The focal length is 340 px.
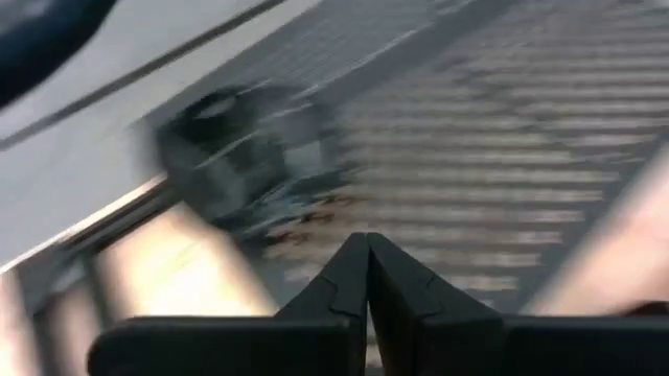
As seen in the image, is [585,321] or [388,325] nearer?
[585,321]

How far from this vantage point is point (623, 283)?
29.1 centimetres

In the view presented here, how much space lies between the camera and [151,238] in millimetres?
335

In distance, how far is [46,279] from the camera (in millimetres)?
315

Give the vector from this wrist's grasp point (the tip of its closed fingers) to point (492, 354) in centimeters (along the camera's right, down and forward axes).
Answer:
(0.7, -0.1, -7.3)

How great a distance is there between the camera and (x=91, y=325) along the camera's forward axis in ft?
0.98

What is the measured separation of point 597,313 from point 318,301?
0.32 m

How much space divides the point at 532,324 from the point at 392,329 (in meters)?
0.04

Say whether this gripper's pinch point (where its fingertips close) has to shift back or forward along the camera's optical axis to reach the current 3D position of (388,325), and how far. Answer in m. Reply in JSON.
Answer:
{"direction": "back", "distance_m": 0.031}

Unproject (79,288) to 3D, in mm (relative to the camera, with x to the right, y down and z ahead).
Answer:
(-240, 91, 314)

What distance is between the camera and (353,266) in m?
0.08

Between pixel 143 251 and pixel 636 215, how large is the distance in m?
0.47

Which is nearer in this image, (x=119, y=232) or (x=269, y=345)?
(x=269, y=345)

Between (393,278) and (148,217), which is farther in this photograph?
(148,217)

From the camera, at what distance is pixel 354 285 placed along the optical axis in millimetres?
71

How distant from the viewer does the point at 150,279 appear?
0.32m

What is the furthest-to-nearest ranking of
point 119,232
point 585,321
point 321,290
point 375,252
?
point 119,232, point 375,252, point 321,290, point 585,321

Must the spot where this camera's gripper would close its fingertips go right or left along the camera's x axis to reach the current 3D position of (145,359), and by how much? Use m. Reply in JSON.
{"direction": "left", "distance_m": 0.031}

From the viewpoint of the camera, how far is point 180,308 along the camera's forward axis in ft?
0.99

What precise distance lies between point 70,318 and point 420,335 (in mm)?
367

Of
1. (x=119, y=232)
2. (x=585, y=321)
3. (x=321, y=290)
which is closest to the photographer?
(x=585, y=321)

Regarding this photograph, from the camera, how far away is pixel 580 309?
0.932 ft

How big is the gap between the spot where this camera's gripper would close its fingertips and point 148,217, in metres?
0.31

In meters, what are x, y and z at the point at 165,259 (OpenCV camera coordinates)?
(-0.164, 0.066, 0.324)

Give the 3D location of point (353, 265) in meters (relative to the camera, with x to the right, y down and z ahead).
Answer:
(0.004, 0.018, 0.080)
